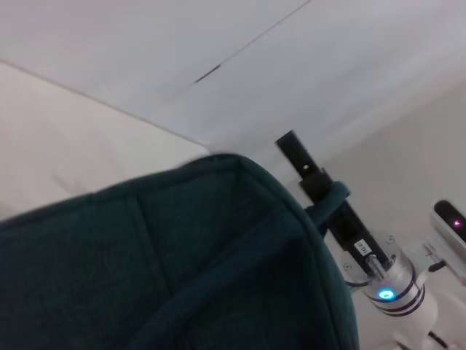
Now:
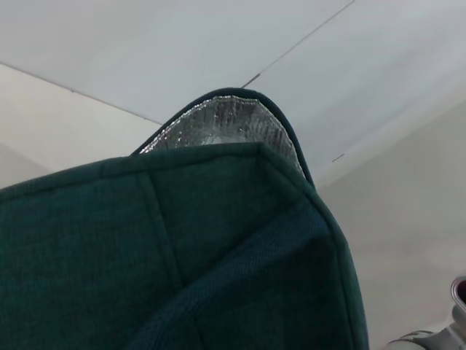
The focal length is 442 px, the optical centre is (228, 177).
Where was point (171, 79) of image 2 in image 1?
[128, 63]
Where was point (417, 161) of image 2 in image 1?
[377, 160]
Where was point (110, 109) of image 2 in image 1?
[62, 90]
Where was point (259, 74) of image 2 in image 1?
[219, 65]
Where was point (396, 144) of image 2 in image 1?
[358, 143]
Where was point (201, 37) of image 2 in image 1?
[159, 22]
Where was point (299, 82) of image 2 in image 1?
[261, 75]
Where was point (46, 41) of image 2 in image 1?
out of view
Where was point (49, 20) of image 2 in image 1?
out of view
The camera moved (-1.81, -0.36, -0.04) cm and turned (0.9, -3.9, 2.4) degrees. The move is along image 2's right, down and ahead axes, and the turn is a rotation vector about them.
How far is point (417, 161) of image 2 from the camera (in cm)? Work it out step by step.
Same point in image 1: (377, 160)
Lens distortion: small
Corrected for the turn = (377, 160) rotated by (-0.9, 3.9, -2.4) degrees = (411, 160)
Shift in x = 411 − 417 = -6 px, too small to triangulate
Depth by eye ≈ 147.2 cm
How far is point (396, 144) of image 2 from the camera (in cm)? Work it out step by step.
Same point in image 1: (358, 143)
Lens distortion: small
Corrected for the turn = (358, 143) rotated by (-0.9, 3.9, -2.4) degrees = (390, 143)
Shift in x = 390 − 396 = -6 px, too small to triangulate
Depth by eye ≈ 149.8 cm
